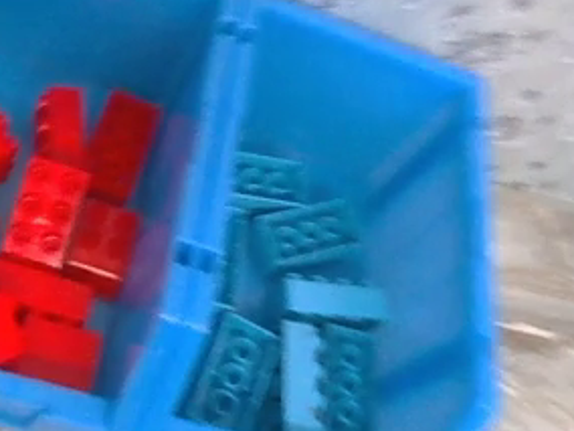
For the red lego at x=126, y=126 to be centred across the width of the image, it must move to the right.
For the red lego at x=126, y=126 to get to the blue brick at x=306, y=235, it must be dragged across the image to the right.
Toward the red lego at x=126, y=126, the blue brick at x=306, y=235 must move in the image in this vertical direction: up.
